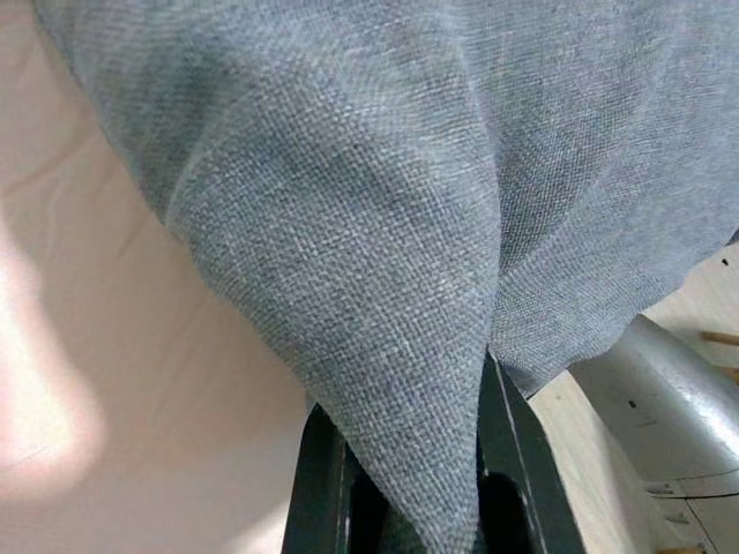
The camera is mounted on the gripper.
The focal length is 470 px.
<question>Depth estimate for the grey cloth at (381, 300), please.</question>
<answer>62 millimeters</answer>
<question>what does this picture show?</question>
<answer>a close-up of a black gripper holding a bunched-up piece of grey-blue woven cloth.</answer>
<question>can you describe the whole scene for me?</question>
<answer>a piece of grey-blue woven fabric is pinched between the black jaws of a gripper and hangs in folds across most of the view. on the left is a smooth, pale pinkish-beige surface with a blurry bright patch. at the lower right there's a shiny silvery rounded object over a light-coloured surface.</answer>
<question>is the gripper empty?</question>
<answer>no, it's holding some fabric between its jaws.</answer>
